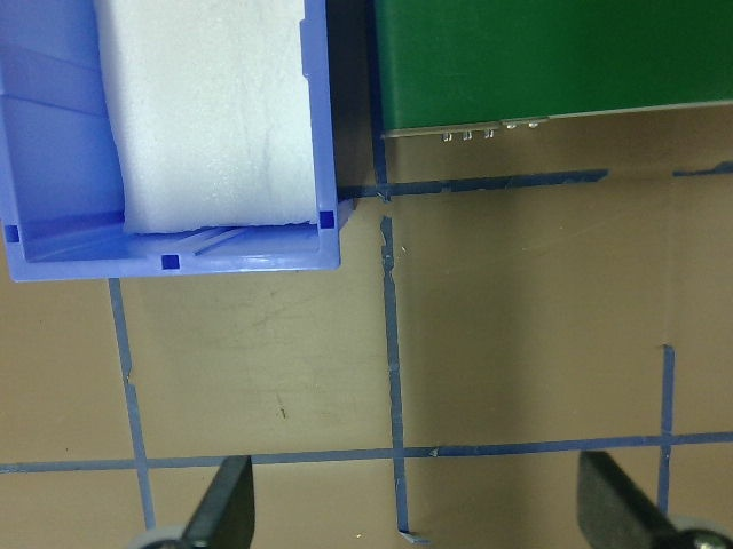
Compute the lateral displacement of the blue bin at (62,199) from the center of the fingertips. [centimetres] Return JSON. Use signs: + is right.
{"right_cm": -22.0}
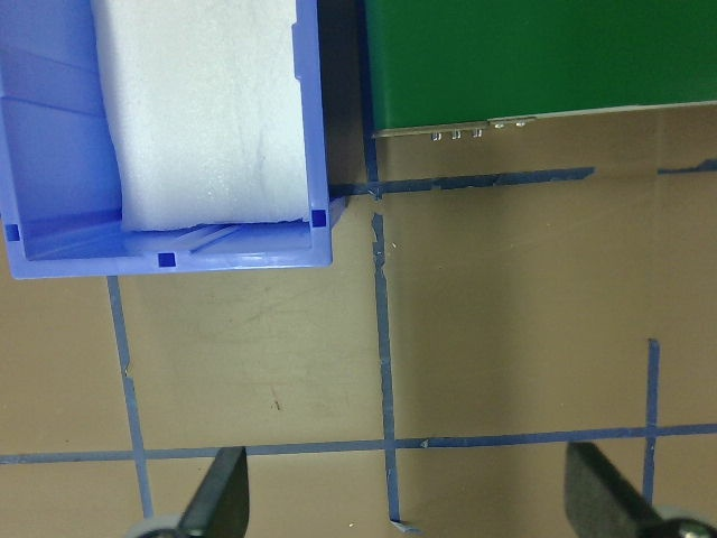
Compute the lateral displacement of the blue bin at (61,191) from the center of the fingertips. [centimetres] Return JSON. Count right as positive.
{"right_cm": -22.0}
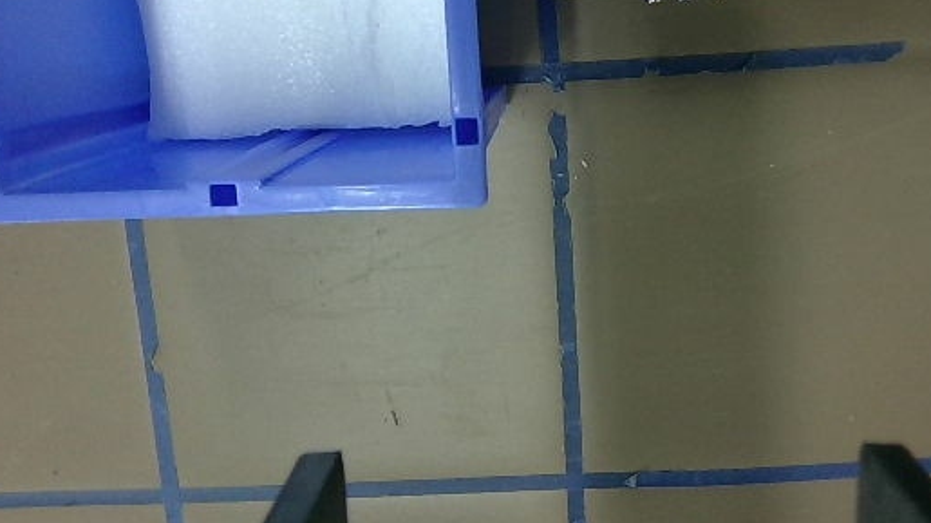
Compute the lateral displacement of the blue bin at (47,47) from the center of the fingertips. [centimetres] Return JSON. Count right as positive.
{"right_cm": -21.9}
